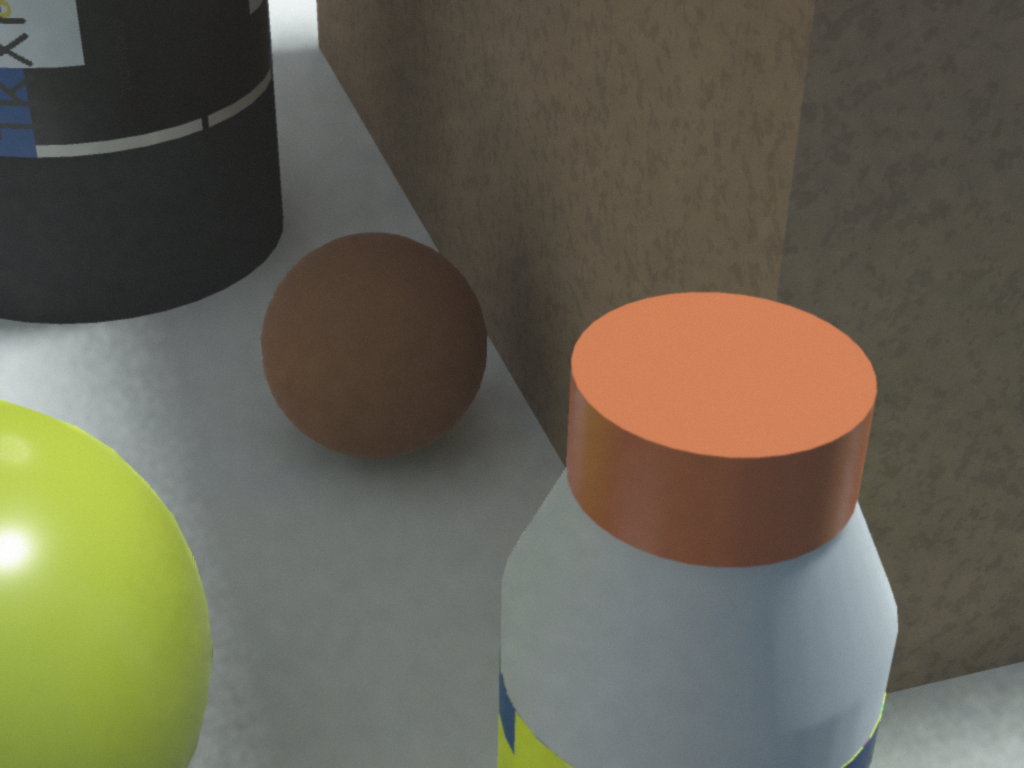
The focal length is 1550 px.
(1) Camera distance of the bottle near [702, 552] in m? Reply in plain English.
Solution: Depth: 0.148 m.
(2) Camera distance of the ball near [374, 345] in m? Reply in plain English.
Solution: Depth: 0.274 m.
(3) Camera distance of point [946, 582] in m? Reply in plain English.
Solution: Depth: 0.240 m.
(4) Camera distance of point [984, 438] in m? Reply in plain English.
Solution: Depth: 0.225 m.
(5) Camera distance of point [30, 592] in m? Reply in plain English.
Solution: Depth: 0.179 m.
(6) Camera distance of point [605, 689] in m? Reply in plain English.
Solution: Depth: 0.154 m.
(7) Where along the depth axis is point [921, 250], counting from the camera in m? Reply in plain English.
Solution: 0.203 m, roughly.
